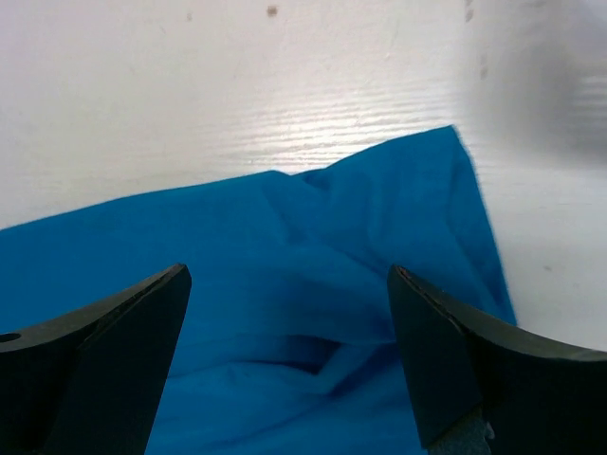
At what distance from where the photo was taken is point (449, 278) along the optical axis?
0.209 metres

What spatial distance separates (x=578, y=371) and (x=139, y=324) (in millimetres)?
101

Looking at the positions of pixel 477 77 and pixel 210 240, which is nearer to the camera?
pixel 477 77

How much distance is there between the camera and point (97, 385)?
84mm

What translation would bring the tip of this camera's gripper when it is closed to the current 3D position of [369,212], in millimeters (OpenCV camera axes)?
(44, -28, 67)

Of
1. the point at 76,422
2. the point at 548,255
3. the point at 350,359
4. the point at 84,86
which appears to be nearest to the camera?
the point at 76,422

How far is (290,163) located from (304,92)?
4.3 centimetres

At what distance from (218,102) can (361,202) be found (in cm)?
11.0

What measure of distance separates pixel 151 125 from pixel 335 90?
0.124 m

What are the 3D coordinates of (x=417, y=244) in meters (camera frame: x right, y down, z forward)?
(0.065, 0.006, 0.212)

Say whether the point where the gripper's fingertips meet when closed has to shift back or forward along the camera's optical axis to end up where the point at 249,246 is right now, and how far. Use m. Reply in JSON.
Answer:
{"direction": "forward", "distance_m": 0.086}

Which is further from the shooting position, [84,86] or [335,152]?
[84,86]

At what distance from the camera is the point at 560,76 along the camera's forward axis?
0.190 meters

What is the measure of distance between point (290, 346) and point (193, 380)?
7.4 cm

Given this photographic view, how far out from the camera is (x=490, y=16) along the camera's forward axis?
0.640ft

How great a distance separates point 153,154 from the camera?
248 millimetres

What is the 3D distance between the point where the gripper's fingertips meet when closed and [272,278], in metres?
0.085

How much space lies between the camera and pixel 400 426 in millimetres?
219

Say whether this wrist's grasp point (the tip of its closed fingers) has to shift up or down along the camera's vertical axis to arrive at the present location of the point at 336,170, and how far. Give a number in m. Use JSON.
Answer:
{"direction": "up", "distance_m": 0.054}

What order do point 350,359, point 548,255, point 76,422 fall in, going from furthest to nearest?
point 350,359 → point 548,255 → point 76,422

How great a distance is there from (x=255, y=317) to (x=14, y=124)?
0.230 metres

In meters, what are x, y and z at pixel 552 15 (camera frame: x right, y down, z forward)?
(0.128, -0.112, 0.188)

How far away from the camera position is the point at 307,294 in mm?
228

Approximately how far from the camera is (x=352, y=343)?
0.736 ft

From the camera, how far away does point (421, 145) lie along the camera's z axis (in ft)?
0.679

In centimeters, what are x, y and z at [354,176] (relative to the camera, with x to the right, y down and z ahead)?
(2.9, -3.3, 21.7)

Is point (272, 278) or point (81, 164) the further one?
point (81, 164)
